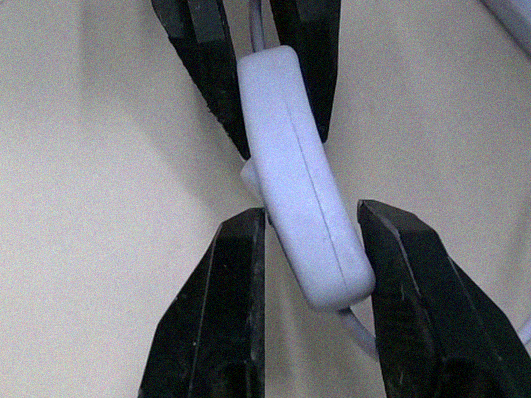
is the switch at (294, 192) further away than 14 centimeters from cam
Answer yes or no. No
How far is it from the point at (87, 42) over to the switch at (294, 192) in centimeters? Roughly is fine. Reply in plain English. Just about 11 centimeters.
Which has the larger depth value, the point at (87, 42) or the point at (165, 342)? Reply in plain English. I think the point at (87, 42).
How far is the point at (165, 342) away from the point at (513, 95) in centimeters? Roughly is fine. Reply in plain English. Close to 16 centimeters.
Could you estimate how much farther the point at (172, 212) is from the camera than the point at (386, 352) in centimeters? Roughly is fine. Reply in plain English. It's 6 centimeters deeper.
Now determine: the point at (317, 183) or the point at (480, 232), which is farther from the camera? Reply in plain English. The farther one is the point at (480, 232).
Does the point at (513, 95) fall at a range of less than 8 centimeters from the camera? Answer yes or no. No
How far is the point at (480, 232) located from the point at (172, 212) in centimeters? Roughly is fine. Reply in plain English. approx 10 centimeters
